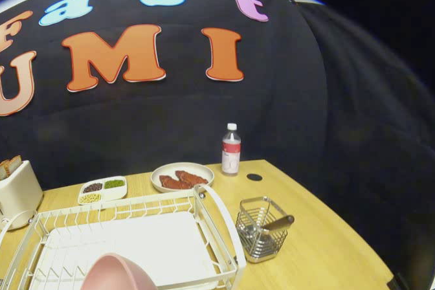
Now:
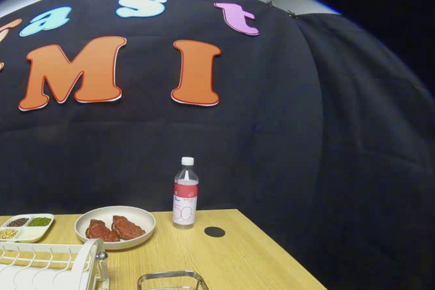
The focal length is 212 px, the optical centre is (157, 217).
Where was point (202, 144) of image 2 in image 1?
[233, 110]
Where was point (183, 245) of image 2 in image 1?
[234, 188]
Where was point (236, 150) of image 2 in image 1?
[259, 114]
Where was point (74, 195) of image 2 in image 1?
[131, 159]
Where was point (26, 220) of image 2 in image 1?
[100, 184]
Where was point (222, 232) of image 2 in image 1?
[259, 177]
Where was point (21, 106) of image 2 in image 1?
[70, 88]
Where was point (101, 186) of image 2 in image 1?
[155, 149]
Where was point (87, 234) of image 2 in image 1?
[164, 186]
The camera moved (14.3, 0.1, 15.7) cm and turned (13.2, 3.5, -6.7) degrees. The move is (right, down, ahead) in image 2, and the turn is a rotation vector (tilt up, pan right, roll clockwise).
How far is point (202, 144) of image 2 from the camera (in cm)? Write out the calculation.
Same point in image 1: (233, 110)
Lens distortion: too large to triangulate
Depth by eye ≈ 60.3 cm
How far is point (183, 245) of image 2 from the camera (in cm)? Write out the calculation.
Same point in image 1: (234, 188)
Lens distortion: too large to triangulate
Depth by eye ≈ 44.5 cm
